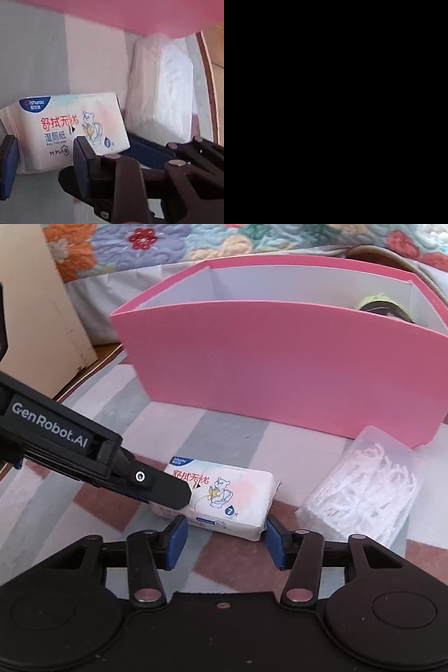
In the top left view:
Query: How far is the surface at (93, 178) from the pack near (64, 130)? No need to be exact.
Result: 2in
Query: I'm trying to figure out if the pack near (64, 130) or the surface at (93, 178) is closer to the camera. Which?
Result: the surface at (93, 178)
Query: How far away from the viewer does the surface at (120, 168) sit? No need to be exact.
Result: 4in
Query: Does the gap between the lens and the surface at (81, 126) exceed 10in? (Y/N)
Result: N
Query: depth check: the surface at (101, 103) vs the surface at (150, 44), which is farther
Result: the surface at (150, 44)
